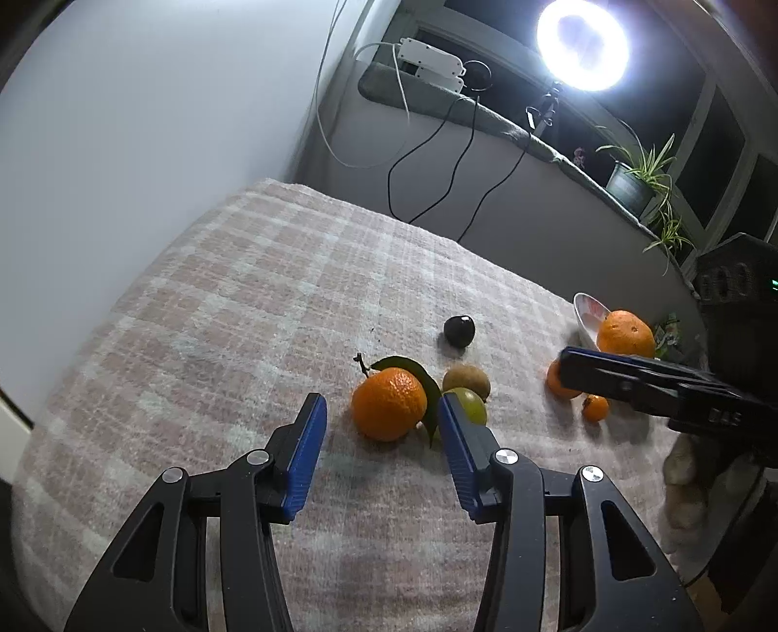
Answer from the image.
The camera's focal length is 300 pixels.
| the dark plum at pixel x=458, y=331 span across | 25mm. |
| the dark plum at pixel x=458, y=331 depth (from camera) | 216mm. |
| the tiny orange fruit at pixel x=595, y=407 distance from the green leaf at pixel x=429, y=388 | 181mm. |
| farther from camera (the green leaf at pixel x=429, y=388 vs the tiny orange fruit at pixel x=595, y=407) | The tiny orange fruit. |
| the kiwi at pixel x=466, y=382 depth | 173mm. |
